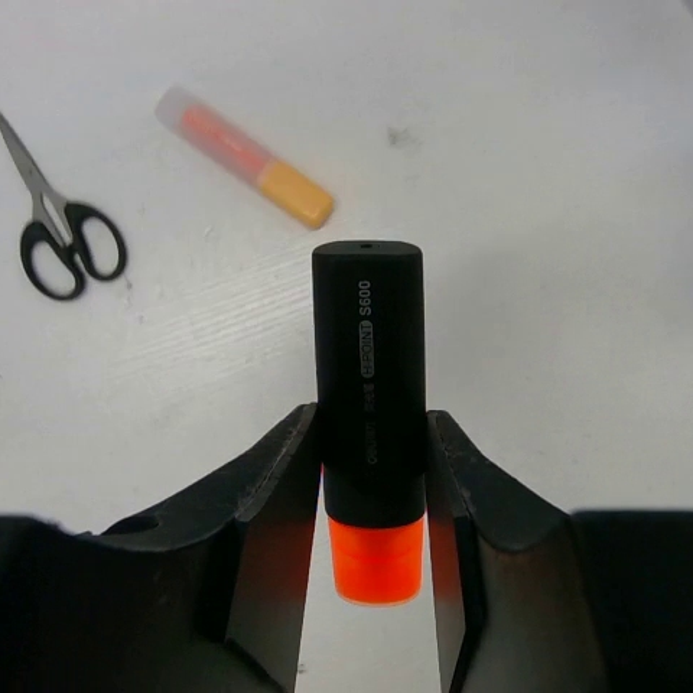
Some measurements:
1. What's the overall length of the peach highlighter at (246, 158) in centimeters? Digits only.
12
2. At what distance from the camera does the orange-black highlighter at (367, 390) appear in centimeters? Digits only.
13
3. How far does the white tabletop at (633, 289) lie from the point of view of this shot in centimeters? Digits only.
39
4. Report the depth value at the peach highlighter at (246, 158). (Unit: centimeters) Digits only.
34
